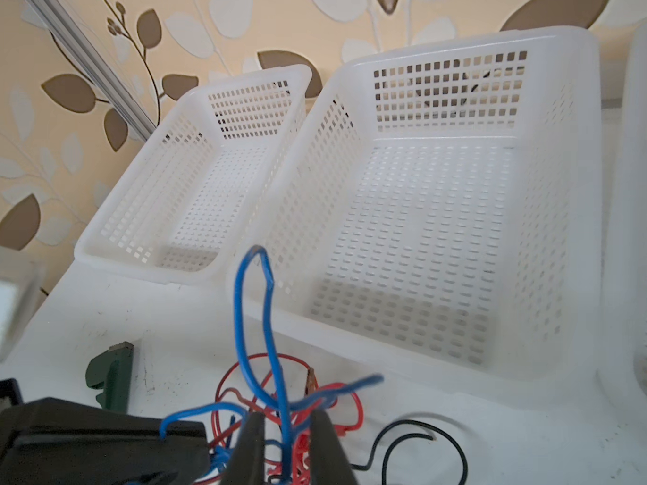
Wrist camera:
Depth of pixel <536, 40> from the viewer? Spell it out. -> Thirty-five centimetres.
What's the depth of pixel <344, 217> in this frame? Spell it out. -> Forty-two centimetres.
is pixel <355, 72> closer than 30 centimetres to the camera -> Nope.
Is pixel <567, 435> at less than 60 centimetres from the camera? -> Yep.
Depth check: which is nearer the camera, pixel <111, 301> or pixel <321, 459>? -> Pixel <321, 459>.
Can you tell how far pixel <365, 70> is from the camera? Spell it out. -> Forty-three centimetres.
